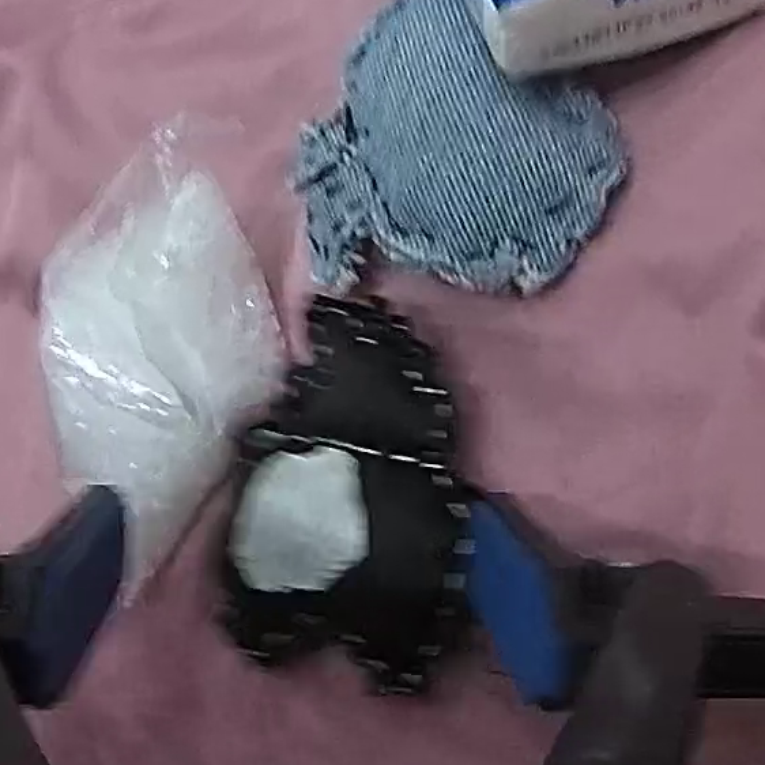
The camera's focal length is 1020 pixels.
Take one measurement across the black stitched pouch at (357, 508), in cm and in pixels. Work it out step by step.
True size ≈ 5.6 cm
Opposite edges: (333, 639), (394, 311)
Size in the image = √((394 − 333)² + (639 − 311)²) = 334 px
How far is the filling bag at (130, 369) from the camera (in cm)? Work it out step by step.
True size ≈ 4.4 cm
Opposite edges: (51, 410), (269, 298)
Size in the image = √((269 − 51)² + (410 − 298)²) = 245 px
Depth = focal length × true size ÷ size in the image = 1020 × 4.4 ÷ 245 = 18.3 cm
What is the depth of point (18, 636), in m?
0.093
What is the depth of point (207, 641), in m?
0.196
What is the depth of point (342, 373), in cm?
16.7
